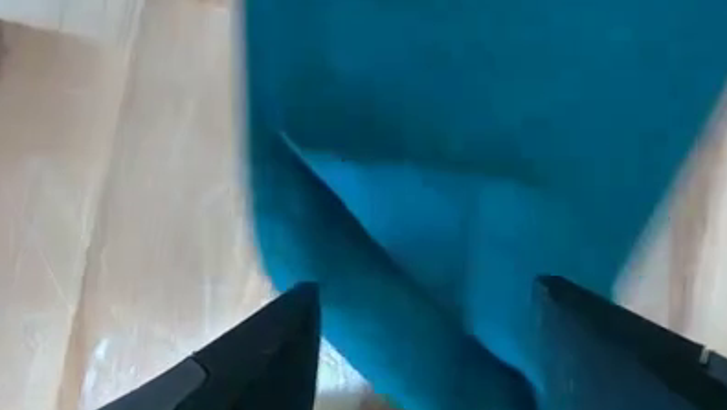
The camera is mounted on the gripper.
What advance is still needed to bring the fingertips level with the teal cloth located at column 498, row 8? 0.119 metres
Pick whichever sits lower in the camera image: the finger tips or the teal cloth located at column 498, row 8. the finger tips
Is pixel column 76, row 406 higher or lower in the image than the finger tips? lower
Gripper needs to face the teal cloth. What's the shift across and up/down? 0.031 metres right and 0.048 metres up
